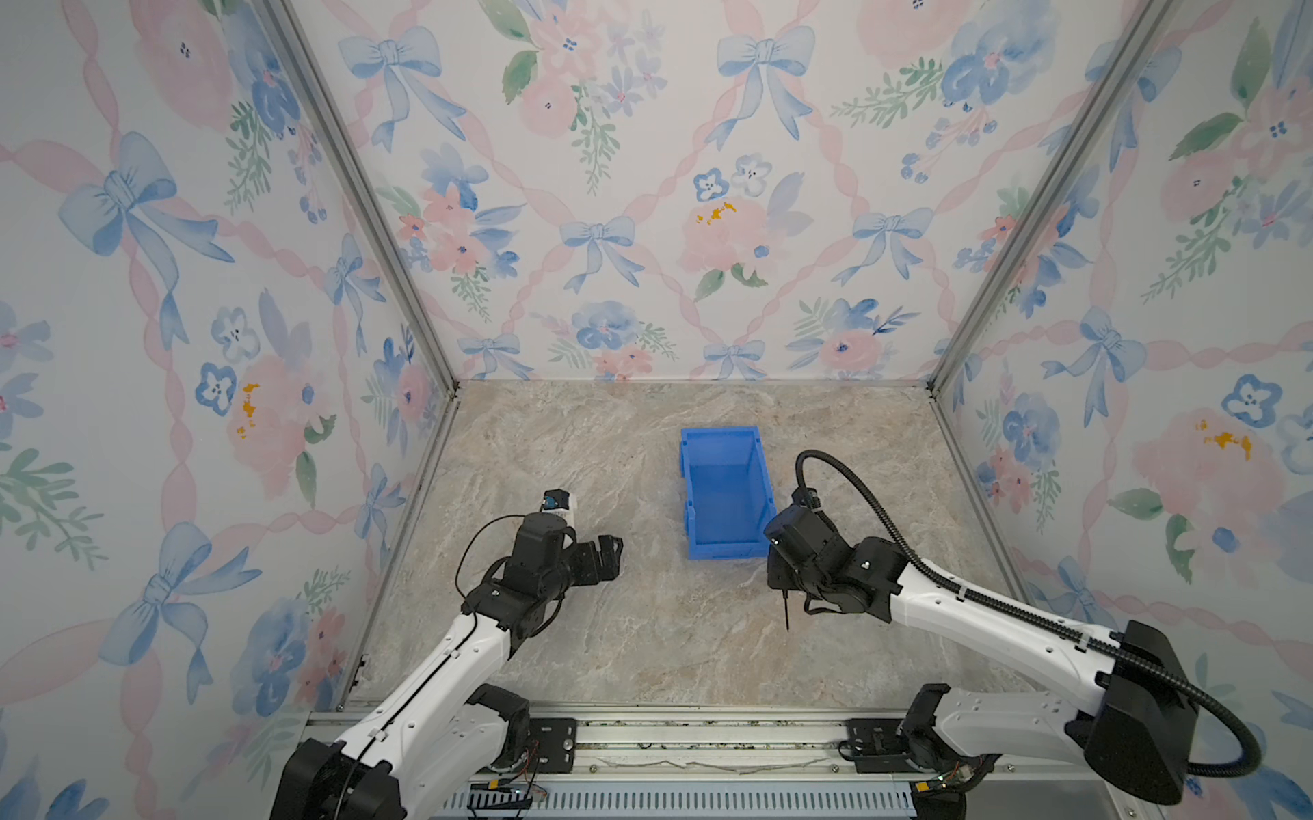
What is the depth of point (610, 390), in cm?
121.3
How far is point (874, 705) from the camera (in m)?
0.797
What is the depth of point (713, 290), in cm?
106.9
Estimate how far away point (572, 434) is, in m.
1.132
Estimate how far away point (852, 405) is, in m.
1.187
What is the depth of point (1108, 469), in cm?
78.3
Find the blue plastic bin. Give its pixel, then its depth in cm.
(728, 498), 104.7 cm
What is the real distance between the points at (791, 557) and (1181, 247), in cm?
66.0
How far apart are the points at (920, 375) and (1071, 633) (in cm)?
91.0
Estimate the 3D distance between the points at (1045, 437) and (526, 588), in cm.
92.0
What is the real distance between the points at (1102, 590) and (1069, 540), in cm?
8.3
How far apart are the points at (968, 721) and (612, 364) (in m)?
0.937
